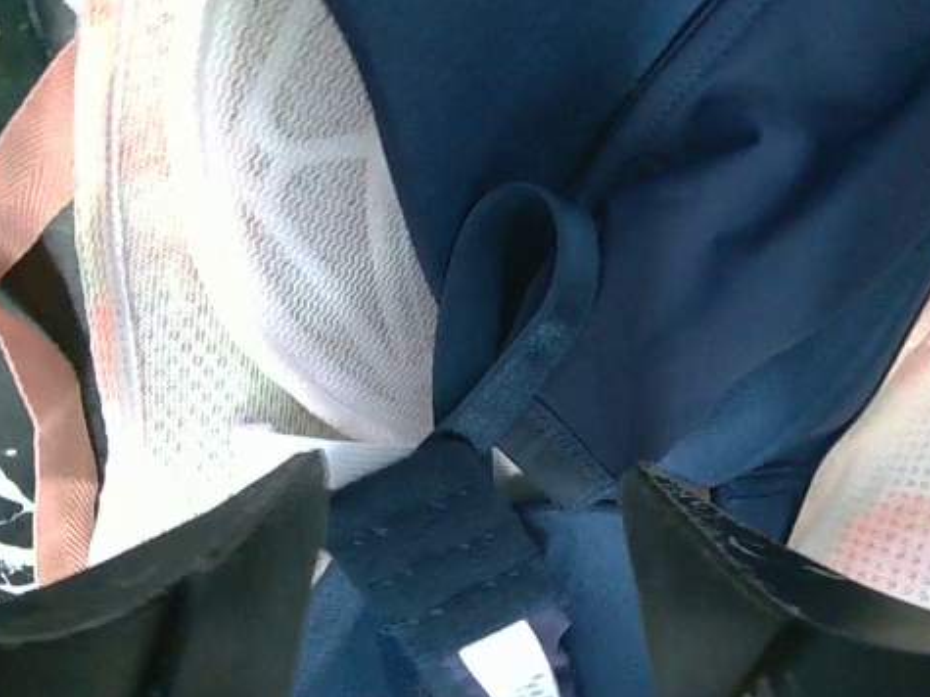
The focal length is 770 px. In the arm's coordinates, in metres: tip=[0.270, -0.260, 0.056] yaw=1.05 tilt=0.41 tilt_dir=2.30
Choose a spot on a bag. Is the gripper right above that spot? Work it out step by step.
Bag: pixel (496, 206)
Going straight down, the gripper lands at: (472, 466)
Error right in the picture ≈ 0.005 m
Error up in the picture ≈ 0.050 m
Picture right, in the arm's axes = (cos(yaw), sin(yaw)) = (cos(1.05), sin(1.05)) = (0.498, 0.867)
Picture up, in the arm's axes = (-sin(yaw), cos(yaw)) = (-0.867, 0.498)
Move = error right · picture right + error up · picture up = 0.005 · (0.498, 0.867) + 0.050 · (-0.867, 0.498) = (-0.041, 0.029) m
New position = tip + move = (0.270, -0.260) + (-0.041, 0.029) = (0.229, -0.231) m
Distance to move = √((-0.041)² + 0.029²) = 0.050 m
Lined up (within 0.02 m)? 0.050 ≥ 0.02, so no
